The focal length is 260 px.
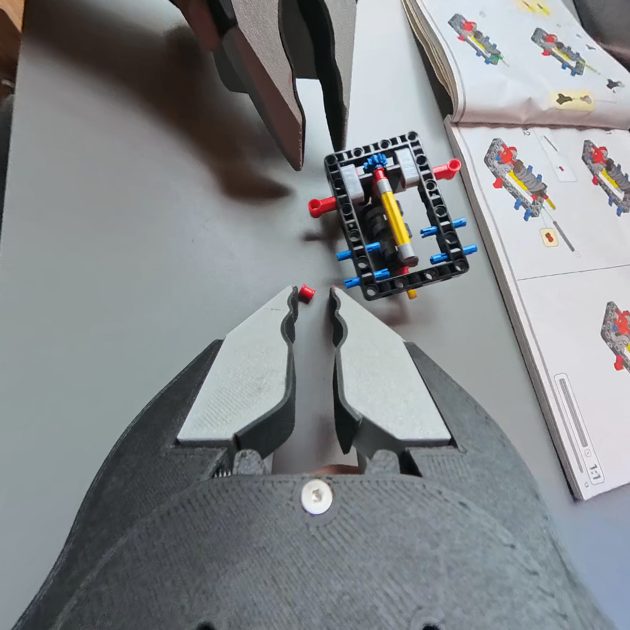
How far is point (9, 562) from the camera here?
10.5 cm

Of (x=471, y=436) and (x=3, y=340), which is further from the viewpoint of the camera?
(x=3, y=340)

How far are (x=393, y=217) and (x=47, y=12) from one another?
25.2cm

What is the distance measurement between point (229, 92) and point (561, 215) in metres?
0.258

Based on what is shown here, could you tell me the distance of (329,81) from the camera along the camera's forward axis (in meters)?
0.147

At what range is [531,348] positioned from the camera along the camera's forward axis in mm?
169

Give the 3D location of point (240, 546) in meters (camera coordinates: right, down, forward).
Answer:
(-0.012, 0.038, 0.043)

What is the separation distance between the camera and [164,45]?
0.582ft

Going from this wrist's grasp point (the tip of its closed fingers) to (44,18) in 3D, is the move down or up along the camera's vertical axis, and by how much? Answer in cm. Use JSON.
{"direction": "up", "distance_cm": 17.1}

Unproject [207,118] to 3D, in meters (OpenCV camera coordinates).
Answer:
(-0.069, -0.127, 0.171)

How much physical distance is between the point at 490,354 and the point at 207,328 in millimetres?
172

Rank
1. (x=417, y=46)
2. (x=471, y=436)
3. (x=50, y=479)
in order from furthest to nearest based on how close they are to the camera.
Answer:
1. (x=417, y=46)
2. (x=50, y=479)
3. (x=471, y=436)

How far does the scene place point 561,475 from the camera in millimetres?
157

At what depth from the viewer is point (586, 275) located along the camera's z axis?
0.193 metres

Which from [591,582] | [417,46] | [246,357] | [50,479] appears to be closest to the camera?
[246,357]

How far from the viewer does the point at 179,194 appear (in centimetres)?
15.5

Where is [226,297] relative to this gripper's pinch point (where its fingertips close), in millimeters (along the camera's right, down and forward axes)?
(-48, 4, -6)

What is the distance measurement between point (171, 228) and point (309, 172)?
94 millimetres

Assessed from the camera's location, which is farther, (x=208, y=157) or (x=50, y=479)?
(x=208, y=157)

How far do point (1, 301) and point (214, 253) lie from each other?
0.099 meters

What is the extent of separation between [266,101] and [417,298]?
136 mm

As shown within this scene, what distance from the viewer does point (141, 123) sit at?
161 millimetres

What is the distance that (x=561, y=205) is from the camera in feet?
0.669

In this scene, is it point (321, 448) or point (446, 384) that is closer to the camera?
point (446, 384)

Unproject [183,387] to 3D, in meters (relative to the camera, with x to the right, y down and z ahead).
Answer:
(-0.038, 0.021, 0.076)

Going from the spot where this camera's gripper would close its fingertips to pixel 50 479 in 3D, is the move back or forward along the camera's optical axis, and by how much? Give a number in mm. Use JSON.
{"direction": "back", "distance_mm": 39}

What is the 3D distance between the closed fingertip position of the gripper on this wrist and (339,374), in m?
0.079
